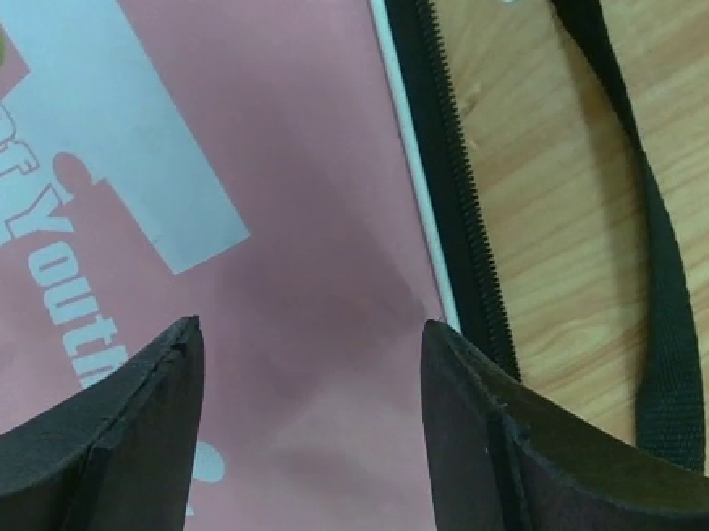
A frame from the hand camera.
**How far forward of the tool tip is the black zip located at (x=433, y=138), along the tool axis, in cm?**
4.9 cm ahead.

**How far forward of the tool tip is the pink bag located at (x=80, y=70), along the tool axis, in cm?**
6.2 cm ahead.

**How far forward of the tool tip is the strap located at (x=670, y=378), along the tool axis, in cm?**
1.4 cm ahead.

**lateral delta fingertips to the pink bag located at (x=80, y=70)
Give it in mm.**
My estimate is 58 mm to the left.

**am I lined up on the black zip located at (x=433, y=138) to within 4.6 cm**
Yes

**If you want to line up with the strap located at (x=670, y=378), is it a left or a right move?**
My answer: right.

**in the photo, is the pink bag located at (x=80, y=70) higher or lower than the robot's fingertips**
In the photo, the pink bag located at (x=80, y=70) appears higher than the robot's fingertips.

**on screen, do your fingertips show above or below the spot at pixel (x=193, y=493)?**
The fingertips appear above the spot at pixel (x=193, y=493) in the image.

